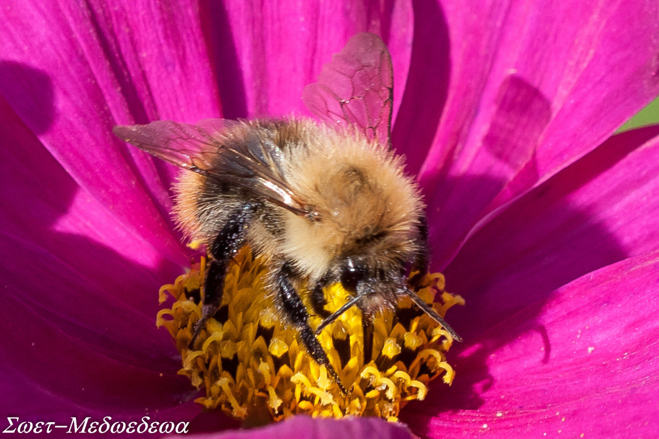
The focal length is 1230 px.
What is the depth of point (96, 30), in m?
0.057
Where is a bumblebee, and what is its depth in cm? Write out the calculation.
Position in the image: (306, 197)
Edge pixels: (119, 126), (459, 339)
Span in the image = sqrt((459 - 119)^2 + (339 - 126)^2) = 401 px
Real span ≈ 1.6 cm
Distance = focal length * real span / span in the image = 1230 * 1.6 / 401 = 4.9 cm
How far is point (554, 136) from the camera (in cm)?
5.9
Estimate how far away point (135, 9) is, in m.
0.058
